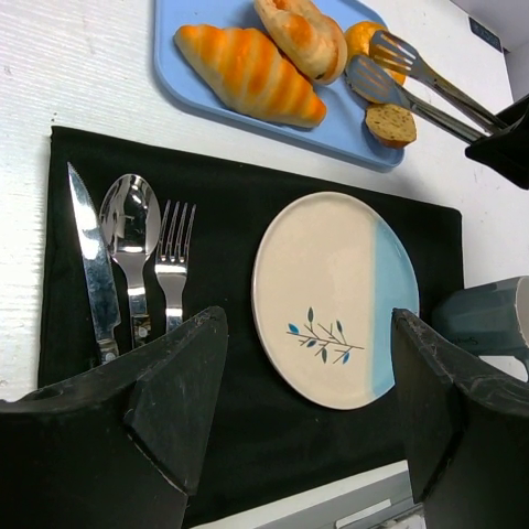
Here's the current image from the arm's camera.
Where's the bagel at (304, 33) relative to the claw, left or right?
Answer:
left
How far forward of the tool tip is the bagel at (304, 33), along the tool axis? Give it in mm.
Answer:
324 mm
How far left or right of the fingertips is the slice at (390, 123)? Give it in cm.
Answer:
8.4 cm right
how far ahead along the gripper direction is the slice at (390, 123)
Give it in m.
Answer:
0.378 m
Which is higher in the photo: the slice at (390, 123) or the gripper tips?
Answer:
the slice at (390, 123)
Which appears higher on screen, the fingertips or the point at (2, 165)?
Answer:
the point at (2, 165)
